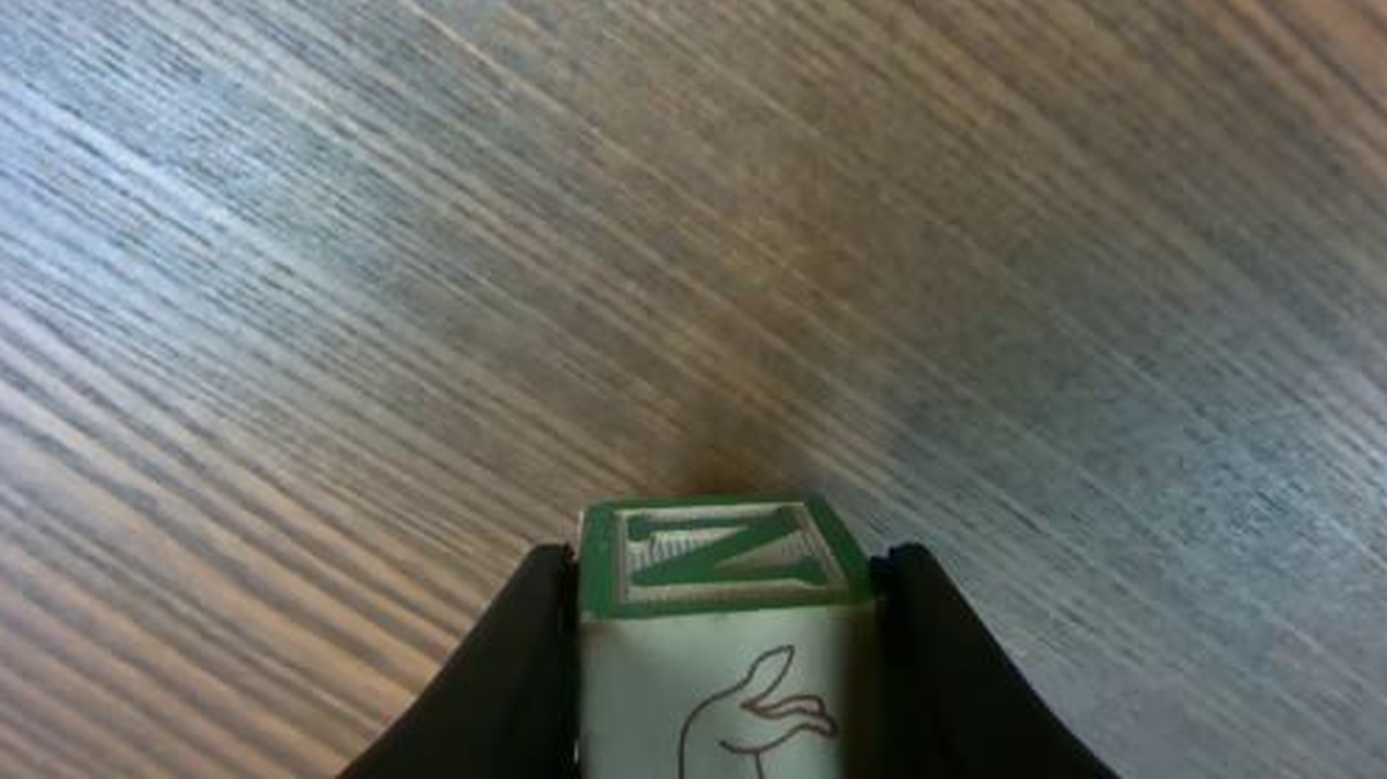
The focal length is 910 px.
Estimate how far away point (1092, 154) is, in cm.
10.3
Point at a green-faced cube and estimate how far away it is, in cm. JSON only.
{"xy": [726, 593], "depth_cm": 8.4}
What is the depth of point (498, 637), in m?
0.07
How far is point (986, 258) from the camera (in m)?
0.11
